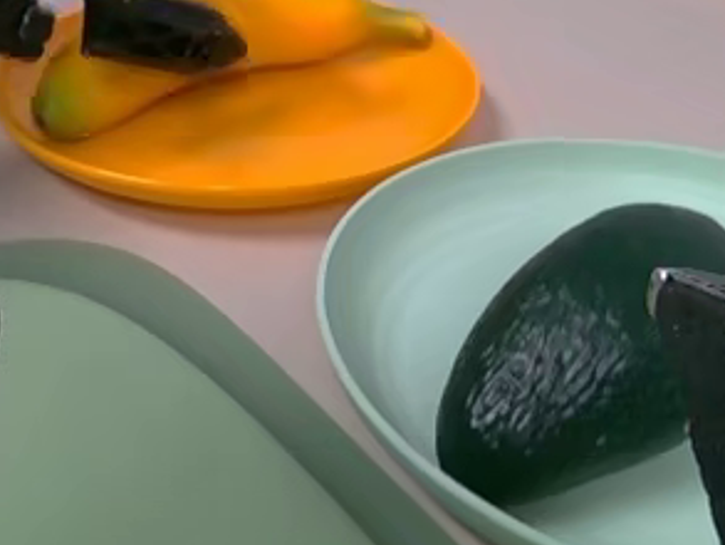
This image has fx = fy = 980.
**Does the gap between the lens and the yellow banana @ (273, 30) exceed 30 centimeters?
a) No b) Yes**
b

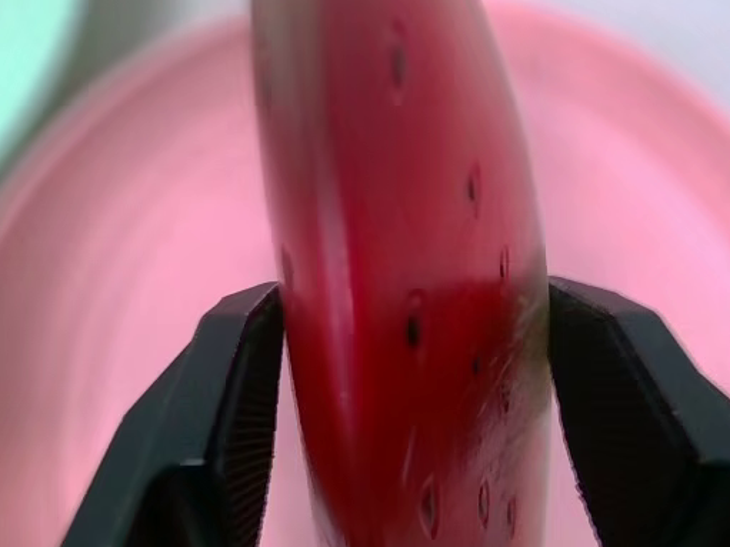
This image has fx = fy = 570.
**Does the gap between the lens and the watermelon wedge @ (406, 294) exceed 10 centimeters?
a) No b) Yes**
a

